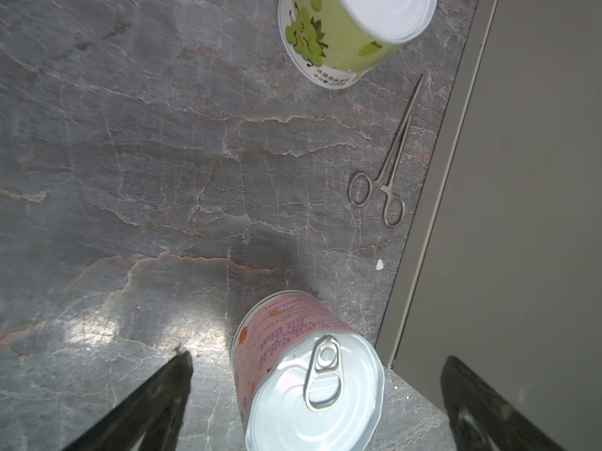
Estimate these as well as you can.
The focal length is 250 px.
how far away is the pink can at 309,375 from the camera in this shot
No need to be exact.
12 centimetres.

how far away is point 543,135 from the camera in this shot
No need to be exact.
15 centimetres.

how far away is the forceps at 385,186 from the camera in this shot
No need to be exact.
20 centimetres.

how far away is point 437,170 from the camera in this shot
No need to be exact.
21 centimetres.

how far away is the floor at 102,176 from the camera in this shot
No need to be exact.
14 centimetres.

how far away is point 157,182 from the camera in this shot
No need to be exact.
15 centimetres.

